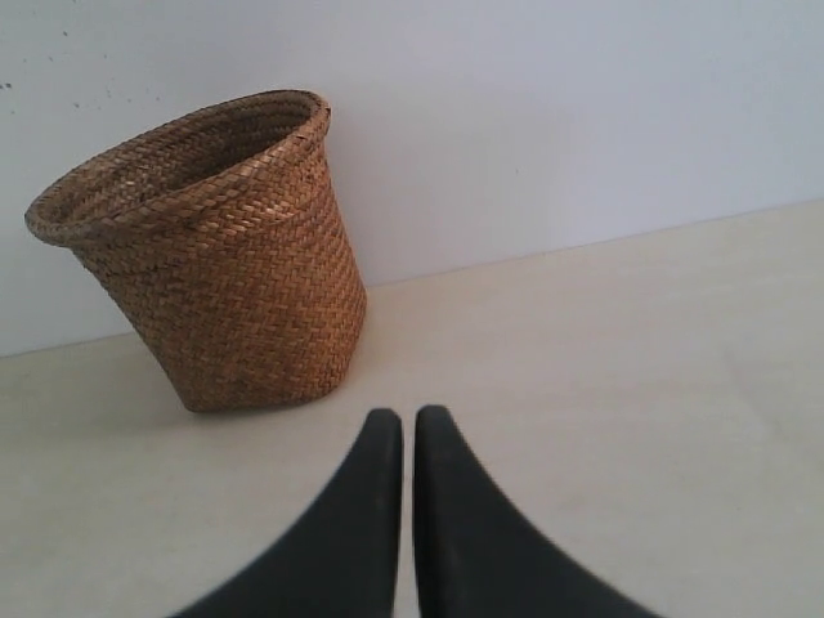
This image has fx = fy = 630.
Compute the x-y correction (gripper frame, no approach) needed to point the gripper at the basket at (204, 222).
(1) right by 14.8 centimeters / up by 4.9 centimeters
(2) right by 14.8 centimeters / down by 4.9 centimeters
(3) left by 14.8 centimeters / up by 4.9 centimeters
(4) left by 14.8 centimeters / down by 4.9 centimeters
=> 4
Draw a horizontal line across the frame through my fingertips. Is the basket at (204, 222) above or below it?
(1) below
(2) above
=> 2
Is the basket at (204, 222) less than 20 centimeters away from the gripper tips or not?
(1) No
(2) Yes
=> 1
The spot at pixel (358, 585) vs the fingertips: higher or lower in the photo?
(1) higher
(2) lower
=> 2
